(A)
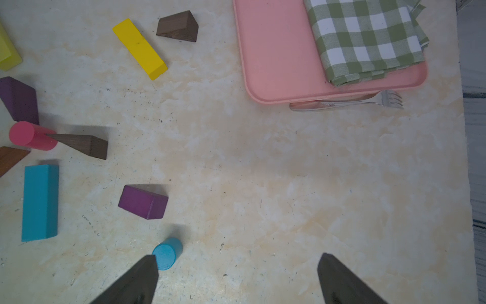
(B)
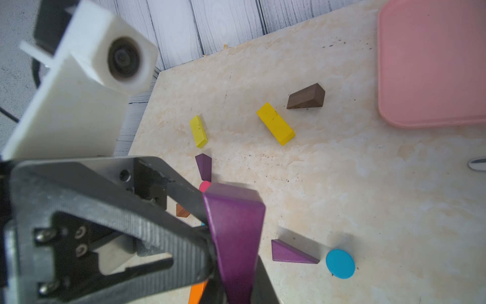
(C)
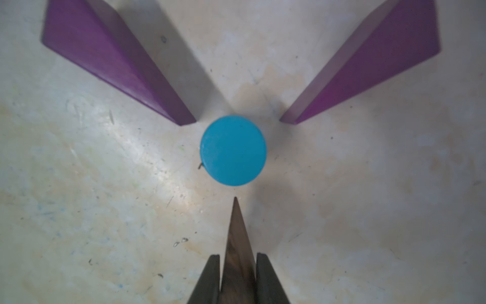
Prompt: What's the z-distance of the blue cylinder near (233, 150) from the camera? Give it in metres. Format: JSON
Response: {"value_m": 0.073}

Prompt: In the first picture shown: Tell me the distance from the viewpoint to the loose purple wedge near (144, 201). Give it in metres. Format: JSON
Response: {"value_m": 0.222}

